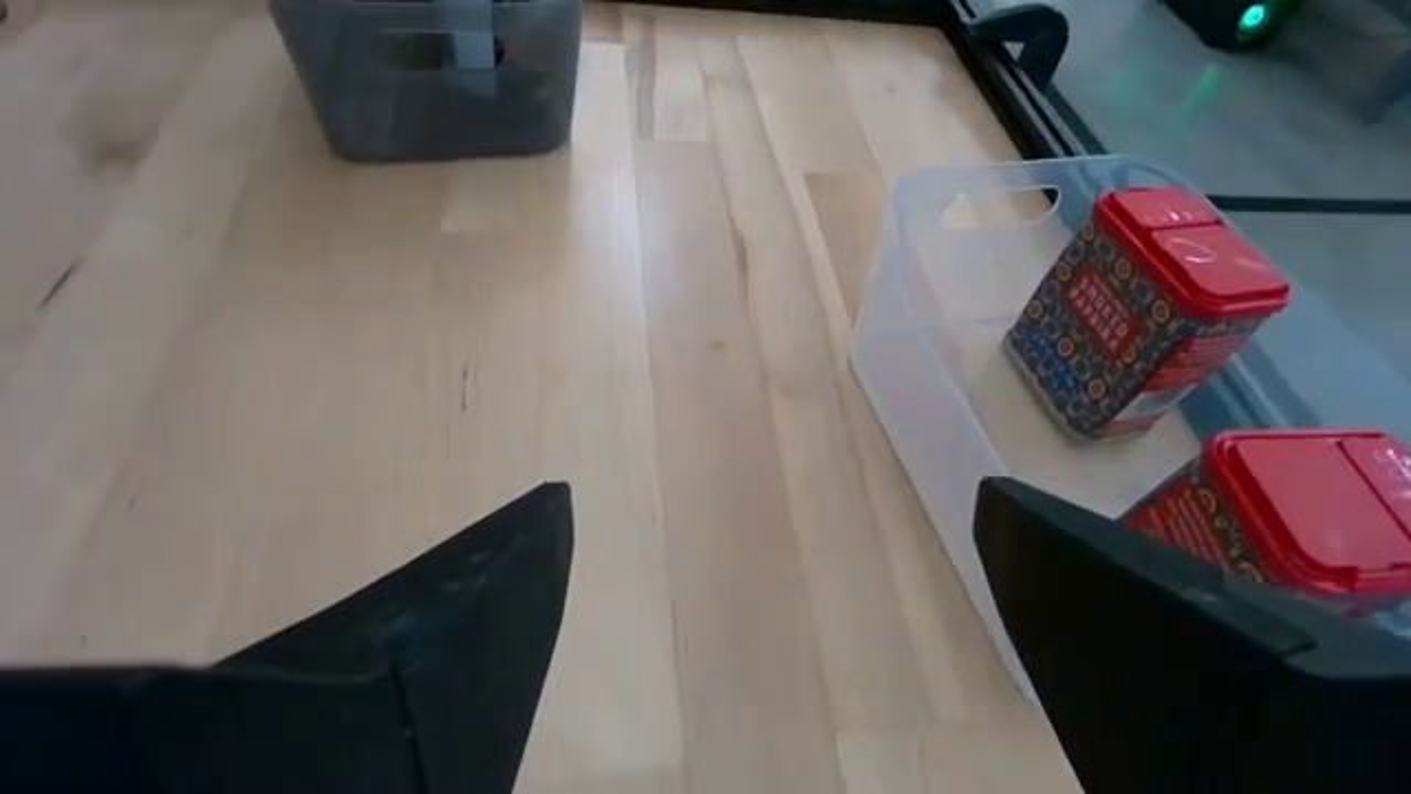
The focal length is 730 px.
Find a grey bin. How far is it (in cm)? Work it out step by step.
Position in the image: (437, 78)
Opposite edges: (300, 80), (574, 80)
Apparent span = 574 - 300 = 274 px
True span: about 11.9 cm
Depth = focal length * true span / apparent span = 730 * 11.9 / 274 = 31.7 cm
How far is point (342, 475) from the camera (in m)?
0.26
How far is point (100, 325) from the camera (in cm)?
28.2
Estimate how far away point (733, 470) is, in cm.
27.7
